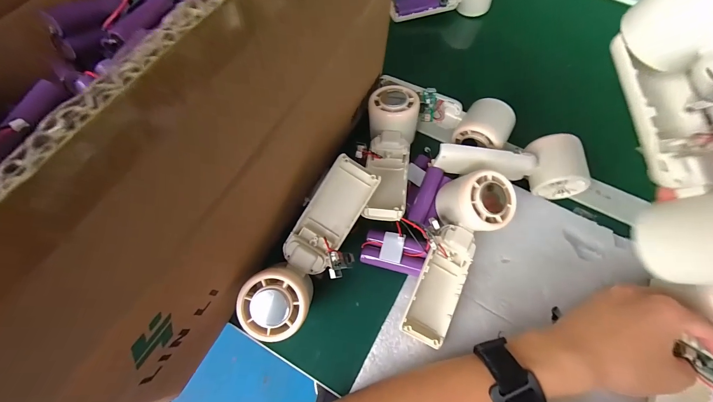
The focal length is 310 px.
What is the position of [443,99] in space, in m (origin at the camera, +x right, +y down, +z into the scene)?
(0.102, -0.119, 0.358)

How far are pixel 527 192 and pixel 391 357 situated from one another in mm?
231

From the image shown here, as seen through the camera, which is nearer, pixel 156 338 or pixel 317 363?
pixel 156 338

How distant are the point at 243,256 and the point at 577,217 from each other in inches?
13.54

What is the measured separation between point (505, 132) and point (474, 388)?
0.257 metres

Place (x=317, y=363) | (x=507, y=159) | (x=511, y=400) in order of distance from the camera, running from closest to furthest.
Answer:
(x=511, y=400)
(x=317, y=363)
(x=507, y=159)

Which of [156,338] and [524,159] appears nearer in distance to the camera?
[156,338]

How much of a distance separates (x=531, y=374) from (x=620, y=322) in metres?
0.081

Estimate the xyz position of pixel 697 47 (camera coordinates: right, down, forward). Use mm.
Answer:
(195, -88, 174)

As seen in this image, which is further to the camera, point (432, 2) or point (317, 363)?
point (432, 2)

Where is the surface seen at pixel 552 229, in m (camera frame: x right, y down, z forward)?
(0.210, 0.031, 0.327)

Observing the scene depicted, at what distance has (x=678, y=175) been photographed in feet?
0.601

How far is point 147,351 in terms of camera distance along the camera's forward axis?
0.176m

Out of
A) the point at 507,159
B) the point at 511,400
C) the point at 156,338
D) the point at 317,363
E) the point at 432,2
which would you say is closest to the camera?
the point at 156,338

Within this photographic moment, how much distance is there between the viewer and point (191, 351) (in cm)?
23.6

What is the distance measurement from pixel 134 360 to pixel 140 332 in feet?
0.080

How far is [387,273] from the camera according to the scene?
0.304 m

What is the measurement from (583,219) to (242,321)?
356 millimetres

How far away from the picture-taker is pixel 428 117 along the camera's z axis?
0.369m

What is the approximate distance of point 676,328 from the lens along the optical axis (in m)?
0.220

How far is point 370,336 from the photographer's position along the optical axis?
0.939 feet

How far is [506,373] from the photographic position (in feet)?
0.705

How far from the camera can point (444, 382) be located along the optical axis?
22.2 centimetres
